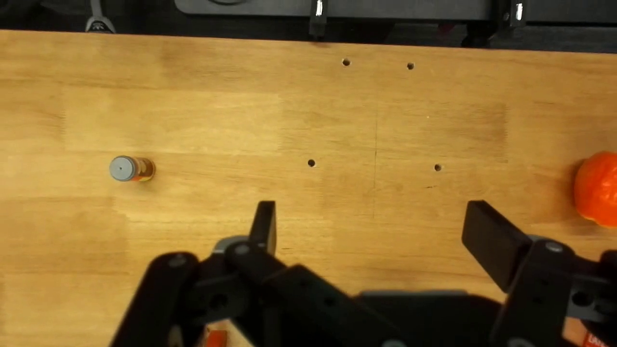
The distance between the lens and the spot at pixel [376, 217] is 0.444 m.
The range from the camera to the spot at pixel [271, 127] is 0.440 m.
From where the picture was taken, the spot at pixel [290, 250] is about 0.442 m away.
By my estimate, the spot at pixel [117, 71] is 0.434 m from the camera.
The spot at pixel [271, 127] lies at a distance from the spot at pixel [290, 250] of about 0.155 m.
Relative to the camera, the spot at pixel [53, 63] sits at a depth of 0.431 m.
The 3D distance between the spot at pixel [60, 212] and the spot at pixel [53, 63] comes to 0.182 m.
